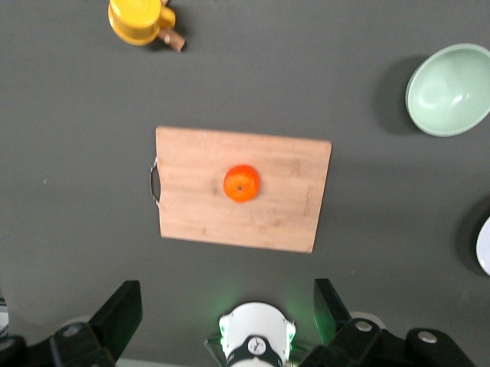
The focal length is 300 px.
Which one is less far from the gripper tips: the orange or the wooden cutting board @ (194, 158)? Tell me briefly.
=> The orange is nearer.
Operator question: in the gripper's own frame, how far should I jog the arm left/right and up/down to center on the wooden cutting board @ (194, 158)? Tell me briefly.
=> Move the gripper 92 mm left and 80 mm up.
